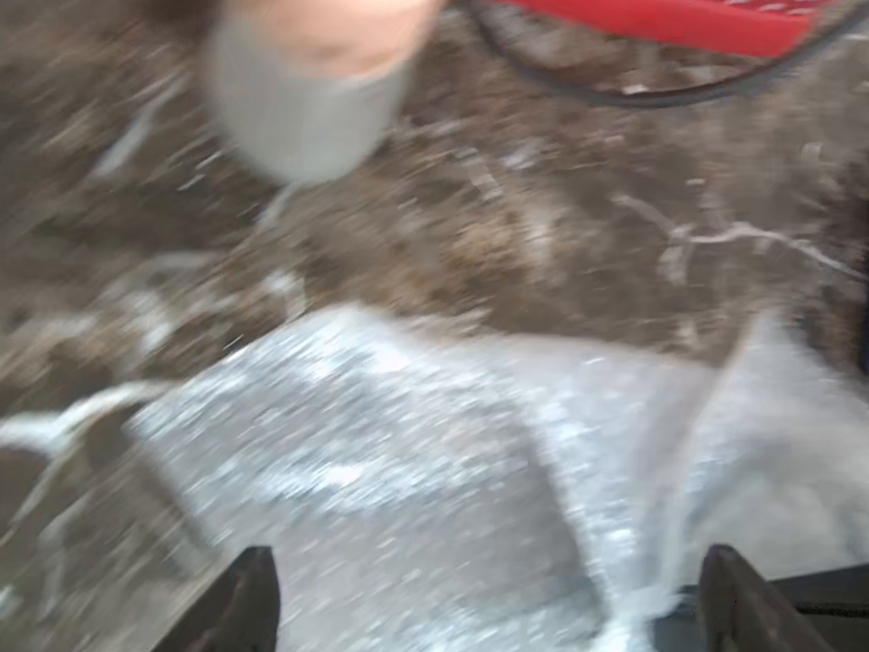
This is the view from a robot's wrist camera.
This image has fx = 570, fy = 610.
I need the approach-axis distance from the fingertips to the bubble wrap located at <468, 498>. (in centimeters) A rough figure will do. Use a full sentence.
Along the gripper's pointing direction, the bubble wrap located at <468, 498> lies ahead of the fingertips by 10 centimeters.
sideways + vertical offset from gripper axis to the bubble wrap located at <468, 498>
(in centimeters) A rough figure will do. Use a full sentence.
The sideways and vertical offset from the gripper's axis to the bubble wrap located at <468, 498> is 1 centimeter left and 9 centimeters down.
